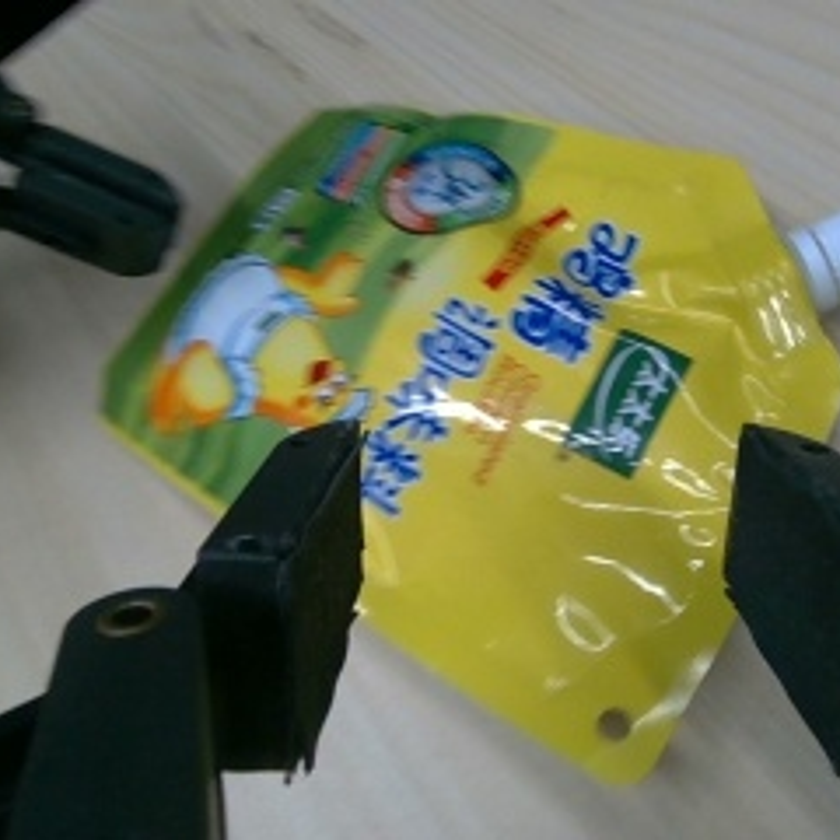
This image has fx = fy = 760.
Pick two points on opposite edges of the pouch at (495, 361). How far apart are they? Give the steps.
True size ≈ 14.8 cm
Edge pixels: (362, 601), (619, 139)
Apparent size = √((619 − 362)² + (601 − 139)²) = 529 px
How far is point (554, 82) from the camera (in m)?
0.261
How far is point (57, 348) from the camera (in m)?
0.273
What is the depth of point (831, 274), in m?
0.180
